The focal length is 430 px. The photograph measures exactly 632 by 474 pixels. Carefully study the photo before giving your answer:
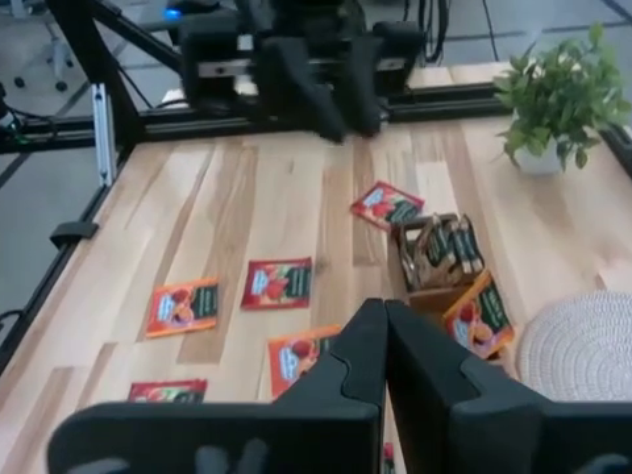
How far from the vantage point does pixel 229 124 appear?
0.706 metres

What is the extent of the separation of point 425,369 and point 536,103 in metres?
0.508

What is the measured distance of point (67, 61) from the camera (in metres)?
3.191

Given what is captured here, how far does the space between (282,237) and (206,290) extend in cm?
11.0

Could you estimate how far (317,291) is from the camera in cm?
46.9

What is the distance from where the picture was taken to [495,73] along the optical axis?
2.373ft

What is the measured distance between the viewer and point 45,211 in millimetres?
2096

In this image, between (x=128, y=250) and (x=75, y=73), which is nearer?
(x=128, y=250)

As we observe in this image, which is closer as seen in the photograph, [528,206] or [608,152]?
[528,206]

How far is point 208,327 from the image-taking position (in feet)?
1.494

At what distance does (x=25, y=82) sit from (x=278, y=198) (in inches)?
131.67

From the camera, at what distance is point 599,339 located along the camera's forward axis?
37.5 cm

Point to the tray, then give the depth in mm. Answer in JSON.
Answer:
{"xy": [447, 246], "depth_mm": 400}

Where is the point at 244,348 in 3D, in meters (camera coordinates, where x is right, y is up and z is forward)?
(-0.071, -0.112, 0.433)

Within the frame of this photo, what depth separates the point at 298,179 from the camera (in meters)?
0.608

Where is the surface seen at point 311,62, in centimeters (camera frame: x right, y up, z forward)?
(-0.3, 12.9, 31.8)

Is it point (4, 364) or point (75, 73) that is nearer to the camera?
point (4, 364)

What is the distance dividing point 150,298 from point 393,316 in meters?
0.453
